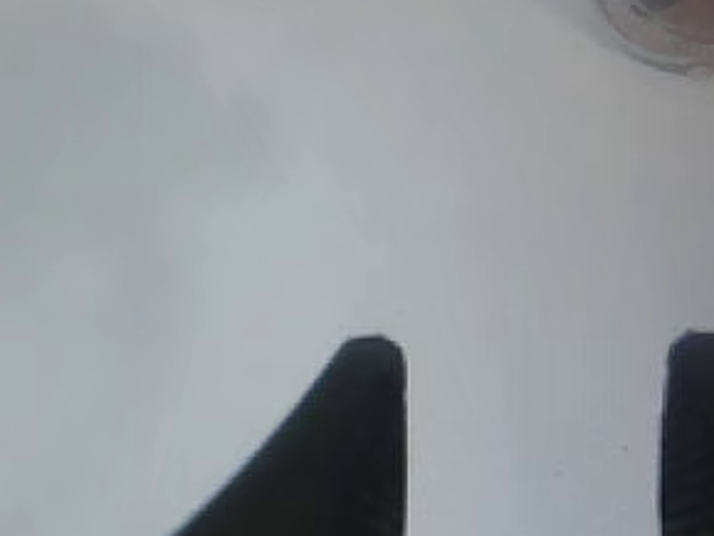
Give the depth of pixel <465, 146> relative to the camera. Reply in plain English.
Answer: The distance between the lens and pixel <465, 146> is 32.3cm.
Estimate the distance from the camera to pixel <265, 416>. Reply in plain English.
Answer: Pixel <265, 416> appears at a camera distance of 33.3cm.
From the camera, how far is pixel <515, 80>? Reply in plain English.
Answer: The photo places pixel <515, 80> at a depth of 32.1cm.
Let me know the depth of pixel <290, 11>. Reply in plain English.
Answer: Judging by eye, pixel <290, 11> is 33.1cm from the camera.
